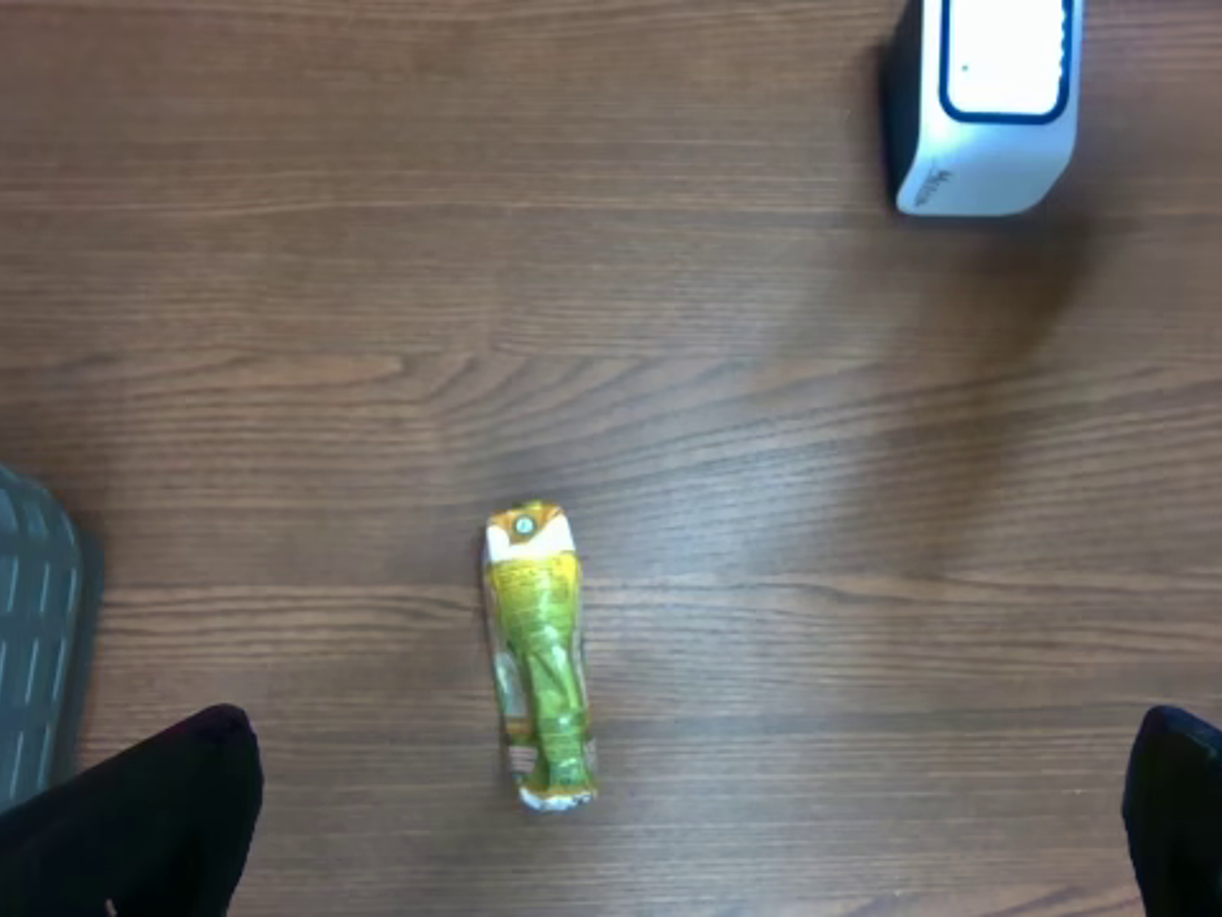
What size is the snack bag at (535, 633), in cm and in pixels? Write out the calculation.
True size ≈ 13.8 cm
Edge pixels: (525, 506), (551, 810)
Size in pixels = √((551 − 525)² + (810 − 506)²) = 305 px
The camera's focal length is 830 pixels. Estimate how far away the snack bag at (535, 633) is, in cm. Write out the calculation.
Distance from the camera = focal length × true size / size in pixels = 830 × 13.8 / 305 = 37.6 cm
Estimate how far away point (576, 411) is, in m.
0.45
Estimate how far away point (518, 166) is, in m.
0.47
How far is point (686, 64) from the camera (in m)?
0.50
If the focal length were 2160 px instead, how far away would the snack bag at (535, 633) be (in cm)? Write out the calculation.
Distance from the camera = focal length × true size / size in pixels = 2160 × 13.8 / 305 = 97.7 cm
